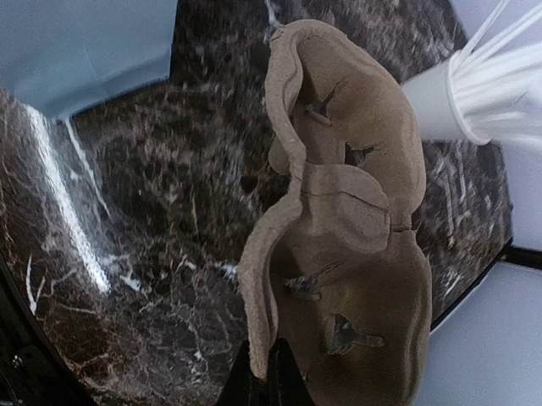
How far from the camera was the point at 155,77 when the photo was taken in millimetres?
215

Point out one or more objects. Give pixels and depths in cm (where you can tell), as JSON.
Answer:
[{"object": "carrier", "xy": [339, 211]}, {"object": "stick cup", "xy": [440, 106], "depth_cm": 21.3}, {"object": "bag", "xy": [85, 51]}]

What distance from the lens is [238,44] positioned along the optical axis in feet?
0.808

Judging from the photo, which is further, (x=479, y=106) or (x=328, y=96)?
(x=479, y=106)

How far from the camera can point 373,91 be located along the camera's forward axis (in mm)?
152

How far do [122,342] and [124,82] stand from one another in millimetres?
227

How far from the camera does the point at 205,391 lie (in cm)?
25.4

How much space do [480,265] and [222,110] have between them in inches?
18.39

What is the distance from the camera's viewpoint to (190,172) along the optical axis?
241mm

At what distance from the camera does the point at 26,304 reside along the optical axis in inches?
7.71

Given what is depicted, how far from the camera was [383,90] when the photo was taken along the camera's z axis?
14.8cm

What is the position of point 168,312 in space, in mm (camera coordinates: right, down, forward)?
(-86, 98, 240)

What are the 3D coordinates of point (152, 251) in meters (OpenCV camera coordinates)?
(-0.095, 0.041, 0.234)

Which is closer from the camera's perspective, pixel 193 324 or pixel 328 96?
pixel 328 96

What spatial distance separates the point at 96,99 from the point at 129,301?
0.576 feet

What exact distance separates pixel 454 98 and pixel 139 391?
401 millimetres

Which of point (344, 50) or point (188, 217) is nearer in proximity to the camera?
point (344, 50)

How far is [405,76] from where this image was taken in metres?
0.311
